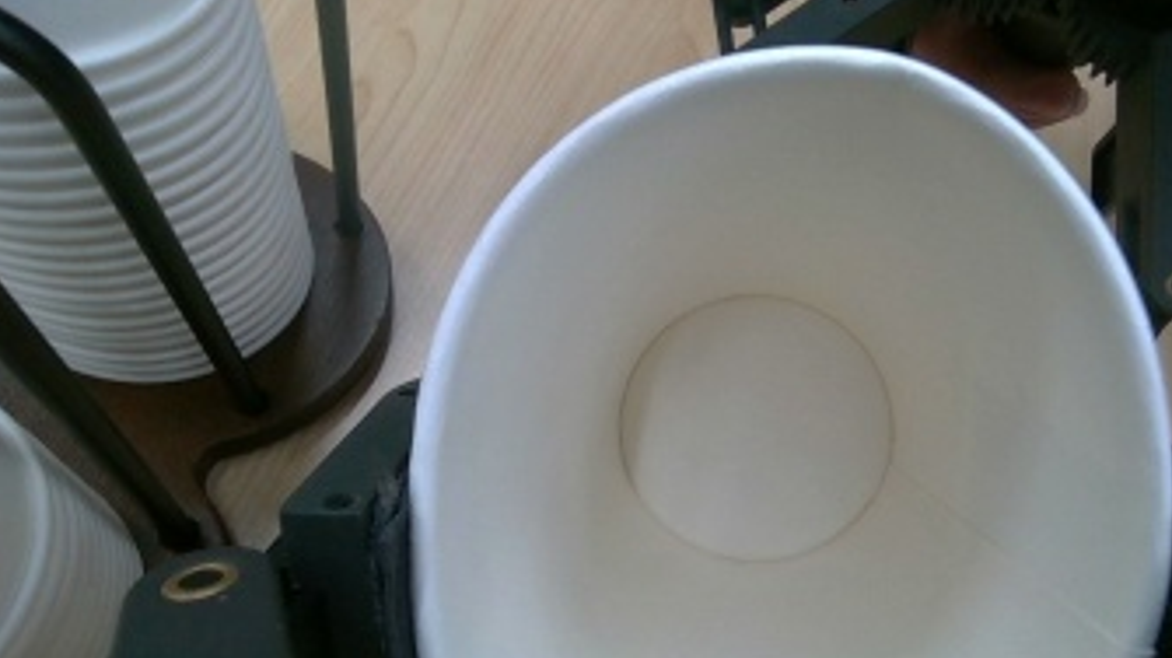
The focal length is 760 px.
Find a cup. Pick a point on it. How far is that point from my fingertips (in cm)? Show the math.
Where the fingertips would meet: pixel (719, 460), depth ~ 11.4 cm
Cup: pixel (788, 449), depth ~ 13.1 cm
Forward = object depth - fingertip depth = 13.1 - 11.4 = 1.7 cm
Right of the fingertips ~ 1.4 cm
Down from the fingertips ~ -0.1 cm
Straight-line distance = sqrt(forward**2 + right**2 + down**2) = sqrt(1.7**2 + 1.4**2 + (-0.1)**2) = 2.2 cm
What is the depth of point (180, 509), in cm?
17.2
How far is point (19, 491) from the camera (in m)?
0.129
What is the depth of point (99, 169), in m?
0.121
